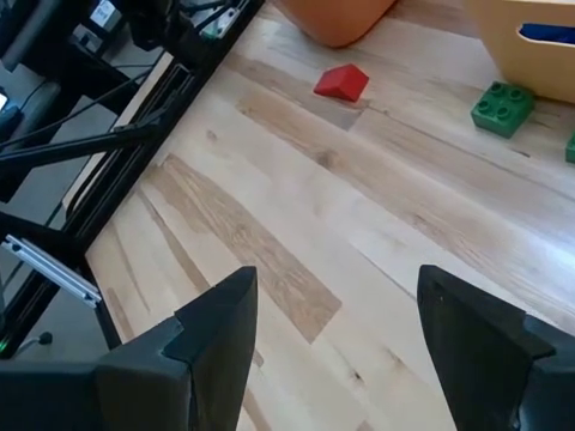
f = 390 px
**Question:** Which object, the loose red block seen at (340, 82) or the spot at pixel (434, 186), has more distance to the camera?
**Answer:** the loose red block seen at (340, 82)

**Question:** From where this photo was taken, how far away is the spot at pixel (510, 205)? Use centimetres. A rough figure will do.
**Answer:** 28cm

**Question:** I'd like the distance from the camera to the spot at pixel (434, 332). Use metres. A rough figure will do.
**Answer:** 0.09m

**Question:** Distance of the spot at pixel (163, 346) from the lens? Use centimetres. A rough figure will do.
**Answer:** 6cm

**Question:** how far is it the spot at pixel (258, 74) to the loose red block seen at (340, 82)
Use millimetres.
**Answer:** 163mm

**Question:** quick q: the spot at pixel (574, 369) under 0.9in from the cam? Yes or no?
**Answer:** no

